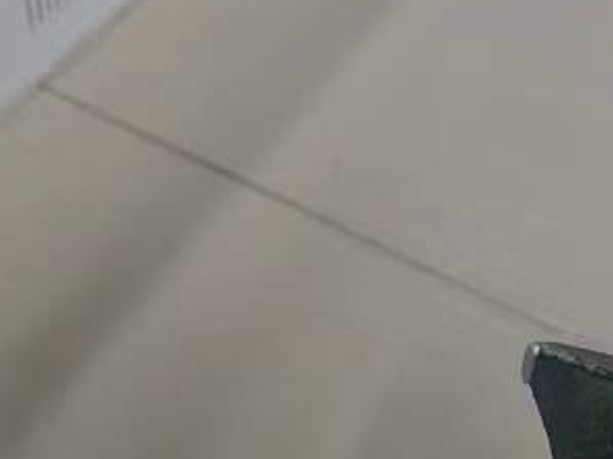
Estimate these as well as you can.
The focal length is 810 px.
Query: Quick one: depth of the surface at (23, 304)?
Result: 16 cm.
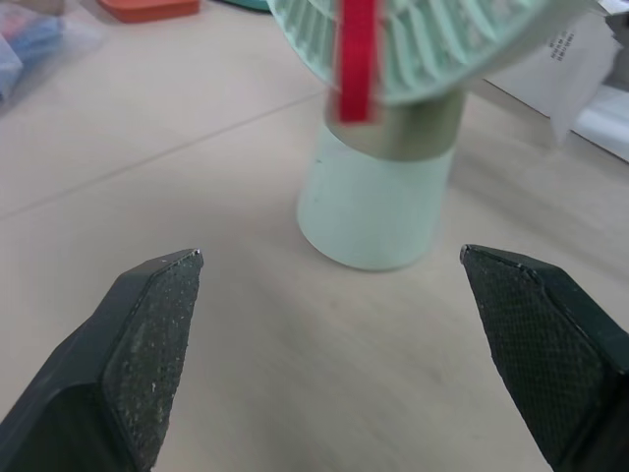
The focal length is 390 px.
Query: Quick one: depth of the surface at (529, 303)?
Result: 7 cm.
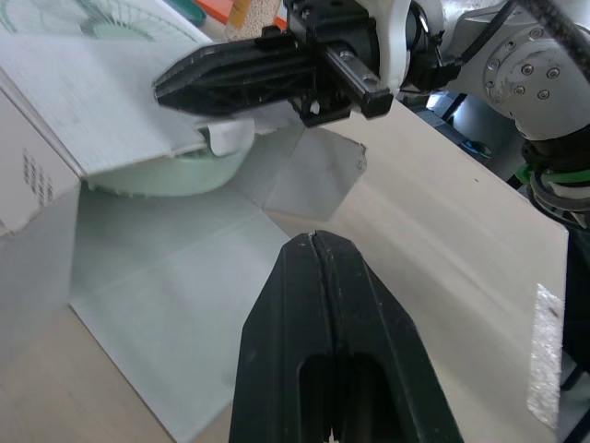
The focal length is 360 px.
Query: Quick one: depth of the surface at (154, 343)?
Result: 19 cm.
